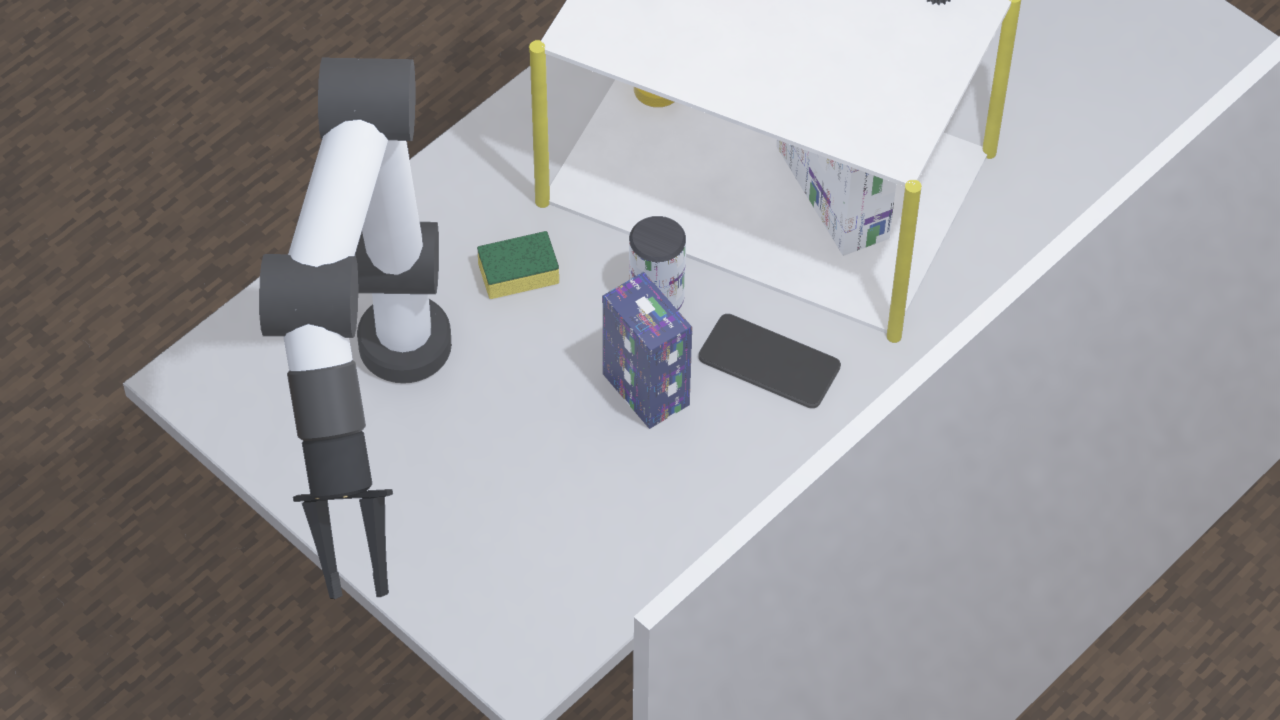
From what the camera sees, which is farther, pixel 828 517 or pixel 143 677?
pixel 143 677

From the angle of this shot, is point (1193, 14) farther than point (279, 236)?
No

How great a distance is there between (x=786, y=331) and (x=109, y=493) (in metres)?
1.127

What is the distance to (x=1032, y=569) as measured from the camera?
12.363ft

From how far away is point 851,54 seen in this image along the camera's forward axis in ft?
11.662

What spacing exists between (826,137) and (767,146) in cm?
35.6

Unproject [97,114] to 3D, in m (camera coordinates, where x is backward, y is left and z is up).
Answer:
(-4.708, 0.812, 0.367)

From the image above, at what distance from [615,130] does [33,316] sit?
108.1 cm

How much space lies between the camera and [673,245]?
3.613 meters

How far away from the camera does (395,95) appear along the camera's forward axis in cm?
310.6

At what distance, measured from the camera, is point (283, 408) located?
11.910 feet

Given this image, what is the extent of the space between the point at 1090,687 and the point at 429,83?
1.374m

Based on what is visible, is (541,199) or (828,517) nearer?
(828,517)

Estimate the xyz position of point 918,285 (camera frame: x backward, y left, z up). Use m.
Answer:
(-3.724, -0.330, 0.088)

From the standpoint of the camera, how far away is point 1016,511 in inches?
140.59

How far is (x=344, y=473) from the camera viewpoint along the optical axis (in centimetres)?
312.2

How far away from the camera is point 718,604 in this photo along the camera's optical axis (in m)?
3.010
